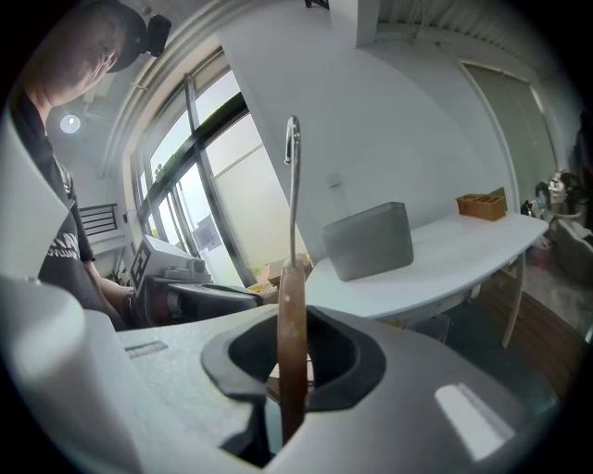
In camera coordinates, the grey container seen at (371,242) has a depth of 488 millimetres.
Of pixel (237,205) and pixel (365,209), the one farther from the camera is pixel (237,205).
A straight line from the grey container seen at (371,242) to pixel (365,209) would be 537 millimetres long.
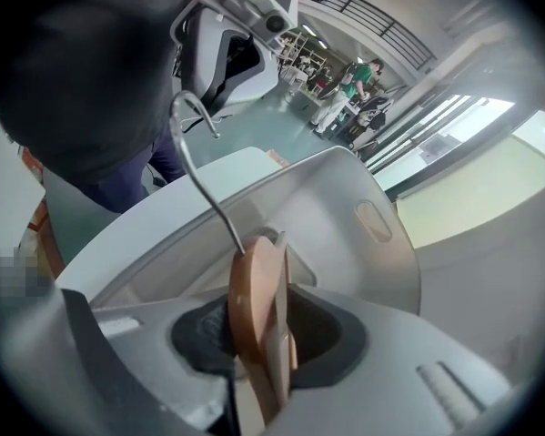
In camera coordinates, pixel (362,178) has a depth of 172 millimetres.
Of pixel (273,96) and pixel (372,241), the one farther from the camera is pixel (273,96).
A straight line from pixel (348,143) to pixel (362,178) would be 3550 millimetres long.
